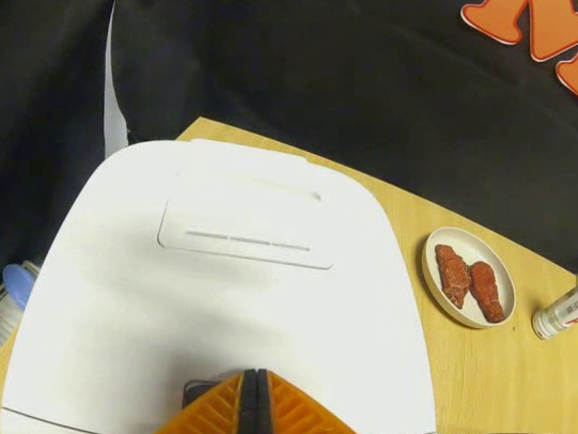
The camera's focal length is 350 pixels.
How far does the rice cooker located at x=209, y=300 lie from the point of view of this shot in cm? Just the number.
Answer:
18.4
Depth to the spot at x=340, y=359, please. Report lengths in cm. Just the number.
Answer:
17.6
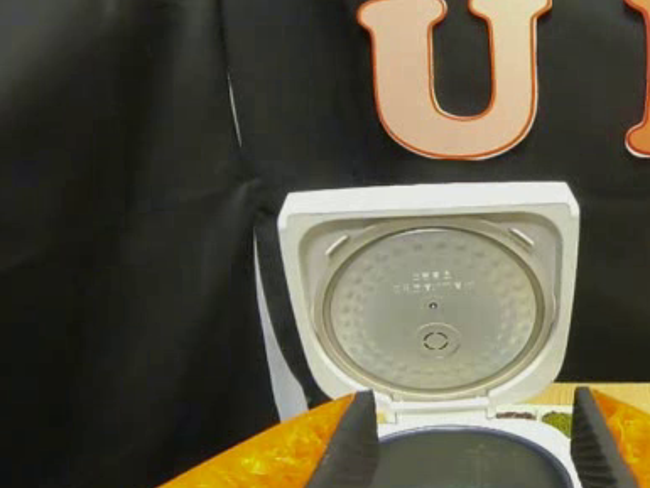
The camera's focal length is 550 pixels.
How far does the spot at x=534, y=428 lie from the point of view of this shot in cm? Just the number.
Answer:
45.9
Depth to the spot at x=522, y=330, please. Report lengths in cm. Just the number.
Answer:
44.0
